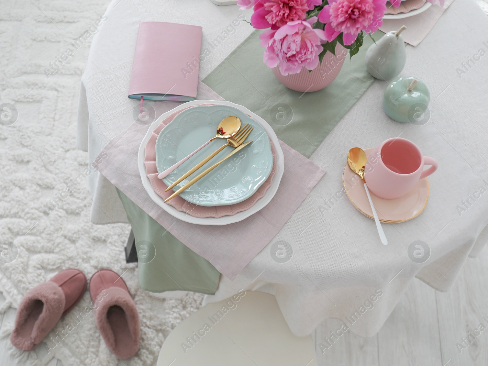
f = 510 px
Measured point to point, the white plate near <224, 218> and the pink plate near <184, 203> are 7.7 centimetres apart.
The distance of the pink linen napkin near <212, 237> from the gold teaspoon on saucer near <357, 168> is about 29.8 centimetres.
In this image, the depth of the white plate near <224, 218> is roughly 88.6 centimetres.
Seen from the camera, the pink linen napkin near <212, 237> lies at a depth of 88.7 centimetres.
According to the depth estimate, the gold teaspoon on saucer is 93.9 centimetres from the camera.
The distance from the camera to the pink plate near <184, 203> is 89.8 centimetres.
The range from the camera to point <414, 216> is 89.9 centimetres.
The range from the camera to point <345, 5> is 75.1 centimetres.
